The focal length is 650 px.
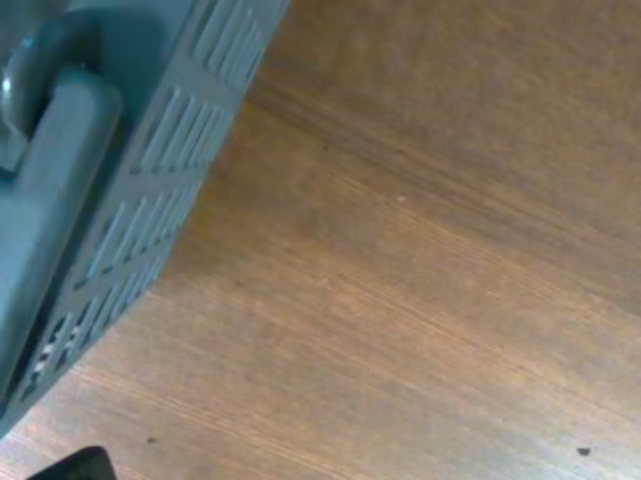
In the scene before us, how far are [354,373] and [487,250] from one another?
0.354 feet

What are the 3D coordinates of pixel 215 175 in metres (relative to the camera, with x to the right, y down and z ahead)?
(-0.057, -0.036, 0.382)

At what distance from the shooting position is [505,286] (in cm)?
37.4

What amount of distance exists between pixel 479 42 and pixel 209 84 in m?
0.194

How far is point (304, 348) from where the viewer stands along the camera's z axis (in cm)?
38.7

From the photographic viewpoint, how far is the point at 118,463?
40.1cm

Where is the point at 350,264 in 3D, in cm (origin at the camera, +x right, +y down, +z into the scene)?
(1.8, 1.4, 38.1)

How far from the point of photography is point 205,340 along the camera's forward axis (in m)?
0.391

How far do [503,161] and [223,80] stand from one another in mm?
182

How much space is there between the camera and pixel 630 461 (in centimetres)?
37.8

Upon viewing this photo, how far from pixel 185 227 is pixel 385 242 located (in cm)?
11.4

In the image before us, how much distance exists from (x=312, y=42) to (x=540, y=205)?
16.1 cm

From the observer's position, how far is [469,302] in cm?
37.7

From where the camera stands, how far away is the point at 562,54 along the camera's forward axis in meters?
0.360

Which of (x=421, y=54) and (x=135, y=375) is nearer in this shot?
(x=421, y=54)

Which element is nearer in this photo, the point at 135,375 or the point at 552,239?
the point at 552,239

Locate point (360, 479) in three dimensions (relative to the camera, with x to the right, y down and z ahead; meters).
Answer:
(0.025, 0.145, 0.392)

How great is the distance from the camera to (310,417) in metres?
0.390

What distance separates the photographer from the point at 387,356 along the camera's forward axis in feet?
1.258

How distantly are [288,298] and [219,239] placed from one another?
5.2 centimetres
